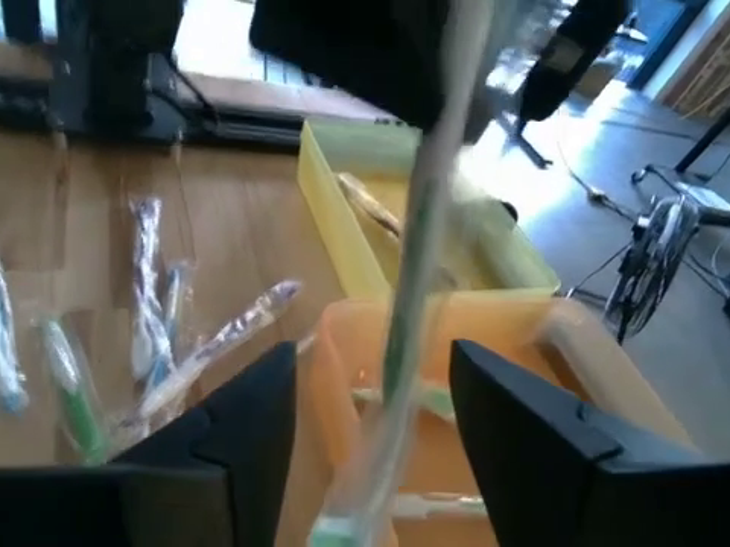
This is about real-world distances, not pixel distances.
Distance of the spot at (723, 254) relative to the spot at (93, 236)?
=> 3.504 metres
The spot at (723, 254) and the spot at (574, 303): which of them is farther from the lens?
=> the spot at (723, 254)
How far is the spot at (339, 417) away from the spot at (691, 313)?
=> 2.627 metres
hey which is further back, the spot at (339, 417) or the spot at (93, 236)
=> the spot at (93, 236)
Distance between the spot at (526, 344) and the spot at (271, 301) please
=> 0.242 metres
